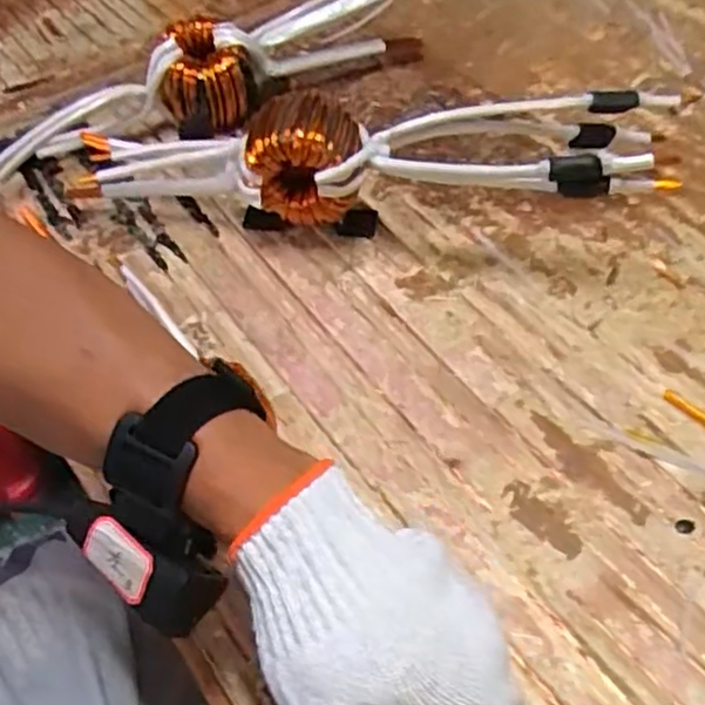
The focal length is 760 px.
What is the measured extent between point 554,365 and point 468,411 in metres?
0.071

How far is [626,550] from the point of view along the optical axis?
0.423 metres

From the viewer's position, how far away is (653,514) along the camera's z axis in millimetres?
437

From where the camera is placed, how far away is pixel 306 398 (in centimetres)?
50.5

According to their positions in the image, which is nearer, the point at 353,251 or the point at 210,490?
the point at 210,490

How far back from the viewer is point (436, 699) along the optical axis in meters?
0.243

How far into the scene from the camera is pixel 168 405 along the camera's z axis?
29.6 centimetres

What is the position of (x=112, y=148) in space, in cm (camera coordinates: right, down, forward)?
(-18.7, -15.8, 60.6)

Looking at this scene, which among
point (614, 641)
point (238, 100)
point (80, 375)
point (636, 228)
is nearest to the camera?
point (80, 375)

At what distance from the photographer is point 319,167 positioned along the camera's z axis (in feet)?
1.730

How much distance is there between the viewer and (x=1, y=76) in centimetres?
73.9

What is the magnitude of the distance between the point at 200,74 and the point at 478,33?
11.52 inches

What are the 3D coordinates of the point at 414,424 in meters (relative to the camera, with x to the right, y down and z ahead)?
(0.040, 0.046, 0.485)

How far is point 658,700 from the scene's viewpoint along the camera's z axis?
373 millimetres

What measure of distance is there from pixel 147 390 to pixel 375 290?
0.939ft

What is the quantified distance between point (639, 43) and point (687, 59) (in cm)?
4.6

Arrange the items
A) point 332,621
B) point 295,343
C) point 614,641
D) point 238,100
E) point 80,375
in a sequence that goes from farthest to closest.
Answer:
1. point 238,100
2. point 295,343
3. point 614,641
4. point 80,375
5. point 332,621

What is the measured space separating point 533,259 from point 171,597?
0.375m

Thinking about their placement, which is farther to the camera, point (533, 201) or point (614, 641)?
point (533, 201)

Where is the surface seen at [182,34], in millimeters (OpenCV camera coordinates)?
(-140, -260, 647)

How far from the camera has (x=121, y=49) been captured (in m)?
0.773

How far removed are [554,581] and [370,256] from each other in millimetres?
274

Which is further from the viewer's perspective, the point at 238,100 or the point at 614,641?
the point at 238,100
